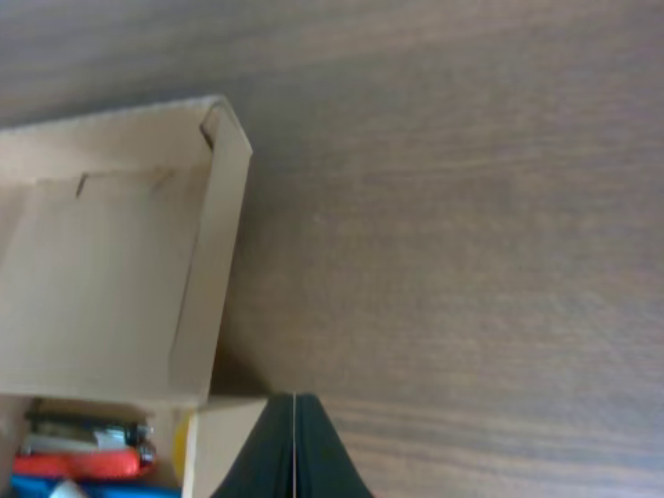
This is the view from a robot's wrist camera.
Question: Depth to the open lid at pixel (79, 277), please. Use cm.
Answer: 23.1 centimeters

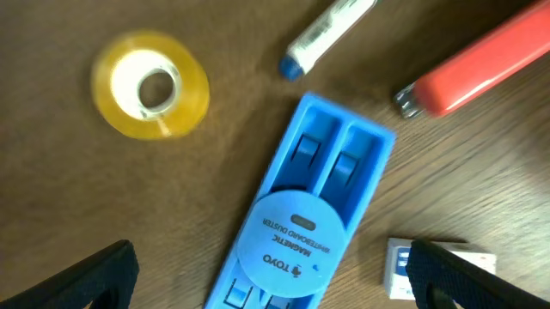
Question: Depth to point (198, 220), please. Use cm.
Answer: 16.3 centimeters

